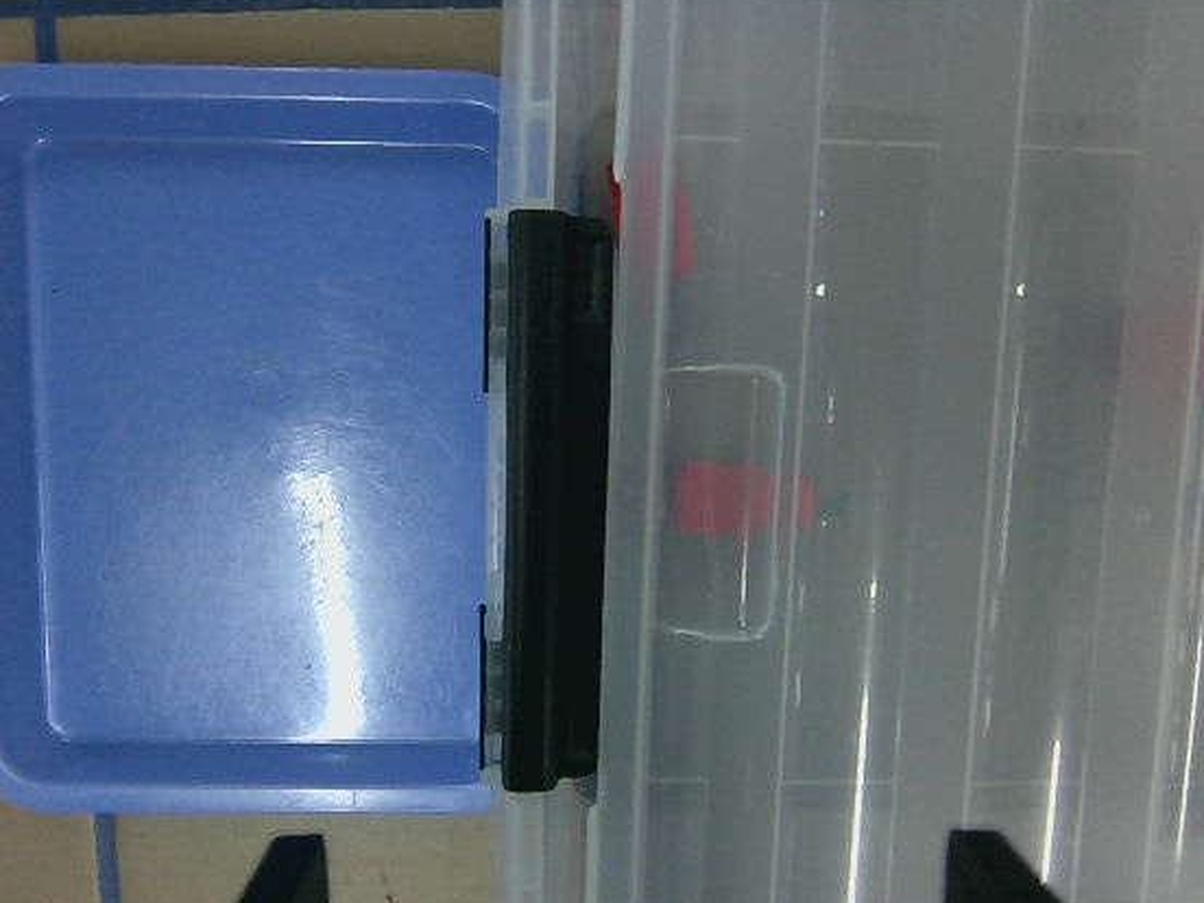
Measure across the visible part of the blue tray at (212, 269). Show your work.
True size ≈ 33.1 cm
Opposite edges: (219, 68), (219, 808)
Apparent size = 808 - 68 = 740 px
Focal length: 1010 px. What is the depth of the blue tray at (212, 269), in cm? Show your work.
Distance from the camera = focal length × true size / apparent size = 1010 × 33.1 / 740 = 45.2 cm
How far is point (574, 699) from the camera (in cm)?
32.0
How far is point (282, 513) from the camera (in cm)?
47.7
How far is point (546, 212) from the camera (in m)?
0.298
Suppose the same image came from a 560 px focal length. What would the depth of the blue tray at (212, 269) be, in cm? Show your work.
Distance from the camera = focal length × true size / apparent size = 560 × 33.1 / 740 = 25.0 cm
